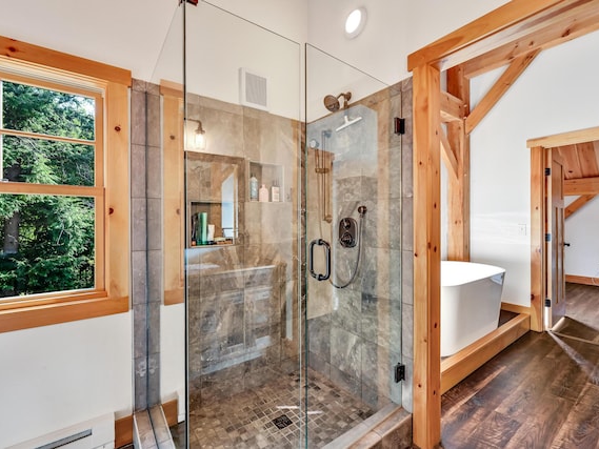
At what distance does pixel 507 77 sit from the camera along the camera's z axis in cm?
359

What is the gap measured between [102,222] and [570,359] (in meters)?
3.97

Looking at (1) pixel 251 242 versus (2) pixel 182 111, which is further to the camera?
(1) pixel 251 242

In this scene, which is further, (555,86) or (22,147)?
(555,86)

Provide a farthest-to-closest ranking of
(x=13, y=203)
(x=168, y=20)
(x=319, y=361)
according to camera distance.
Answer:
(x=319, y=361), (x=168, y=20), (x=13, y=203)

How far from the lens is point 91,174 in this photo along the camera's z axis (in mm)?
1708

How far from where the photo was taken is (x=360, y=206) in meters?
2.08

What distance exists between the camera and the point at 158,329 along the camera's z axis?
1729mm

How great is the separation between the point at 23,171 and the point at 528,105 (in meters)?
4.81

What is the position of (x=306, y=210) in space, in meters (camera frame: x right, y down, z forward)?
(0.06, -0.10, 2.16)

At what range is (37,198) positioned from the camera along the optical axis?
158cm

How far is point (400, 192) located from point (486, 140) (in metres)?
2.96

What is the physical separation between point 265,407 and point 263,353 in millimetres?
365

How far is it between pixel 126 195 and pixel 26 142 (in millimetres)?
544

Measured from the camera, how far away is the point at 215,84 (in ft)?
6.47

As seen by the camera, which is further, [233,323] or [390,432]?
[233,323]

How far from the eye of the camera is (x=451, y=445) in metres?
1.68

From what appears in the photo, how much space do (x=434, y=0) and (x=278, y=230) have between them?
5.72 ft

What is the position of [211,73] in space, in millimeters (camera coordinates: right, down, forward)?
(-590, -1013, 1921)

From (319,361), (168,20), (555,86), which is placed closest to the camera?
(168,20)

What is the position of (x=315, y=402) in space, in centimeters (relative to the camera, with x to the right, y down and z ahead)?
(11, 124, 200)

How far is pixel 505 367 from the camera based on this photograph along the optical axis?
254cm

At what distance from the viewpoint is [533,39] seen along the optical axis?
2.28 m
